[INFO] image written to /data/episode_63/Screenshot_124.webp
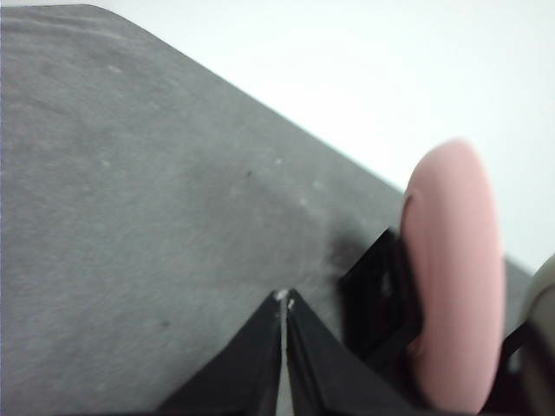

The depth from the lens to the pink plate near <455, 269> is 22.5 centimeters.
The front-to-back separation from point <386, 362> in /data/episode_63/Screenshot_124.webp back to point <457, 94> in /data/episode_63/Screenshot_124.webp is 37.2 centimeters.
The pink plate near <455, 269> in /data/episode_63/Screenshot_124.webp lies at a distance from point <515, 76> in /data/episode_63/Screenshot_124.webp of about 53.8 centimeters.
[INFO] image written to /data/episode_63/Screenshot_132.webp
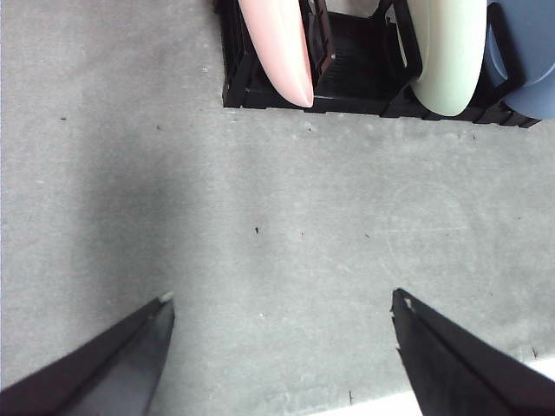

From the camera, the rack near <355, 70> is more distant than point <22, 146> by 11.8 centimeters.
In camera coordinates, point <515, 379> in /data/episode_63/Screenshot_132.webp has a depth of 7.4 centimeters.
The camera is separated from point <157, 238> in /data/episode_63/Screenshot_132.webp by 31.5 centimeters.
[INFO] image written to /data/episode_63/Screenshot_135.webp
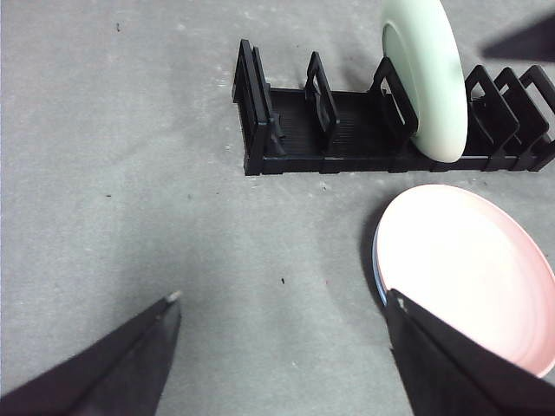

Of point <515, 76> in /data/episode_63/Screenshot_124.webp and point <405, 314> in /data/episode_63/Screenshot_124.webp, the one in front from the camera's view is point <405, 314> in /data/episode_63/Screenshot_124.webp.
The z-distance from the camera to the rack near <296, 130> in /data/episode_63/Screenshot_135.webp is 45.8 centimeters.
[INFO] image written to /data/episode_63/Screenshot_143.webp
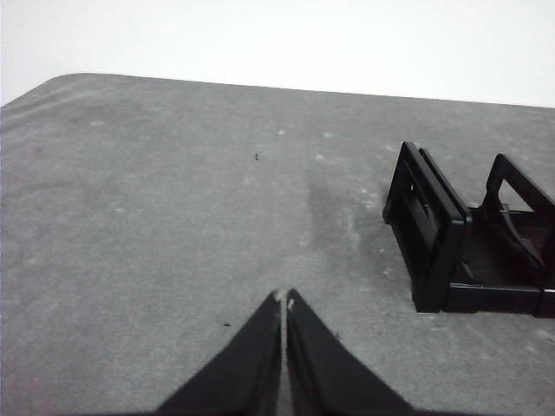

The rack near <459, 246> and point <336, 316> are 9.1 centimeters apart.
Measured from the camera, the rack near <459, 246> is 24.6 centimeters away.
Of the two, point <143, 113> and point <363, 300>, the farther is point <143, 113>.
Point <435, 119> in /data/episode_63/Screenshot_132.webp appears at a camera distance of 44.8 centimeters.
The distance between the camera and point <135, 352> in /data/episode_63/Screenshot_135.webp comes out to 9.2 centimeters.
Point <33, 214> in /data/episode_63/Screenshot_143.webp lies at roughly 34.1 centimeters from the camera.
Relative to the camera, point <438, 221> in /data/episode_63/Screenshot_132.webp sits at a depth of 41.1 centimeters.
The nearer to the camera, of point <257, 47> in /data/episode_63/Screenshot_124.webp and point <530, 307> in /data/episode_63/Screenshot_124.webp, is point <530, 307> in /data/episode_63/Screenshot_124.webp.
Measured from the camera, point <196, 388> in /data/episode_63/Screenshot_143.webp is 7.3 centimeters away.
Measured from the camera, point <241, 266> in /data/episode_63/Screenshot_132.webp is 33.1 centimeters away.
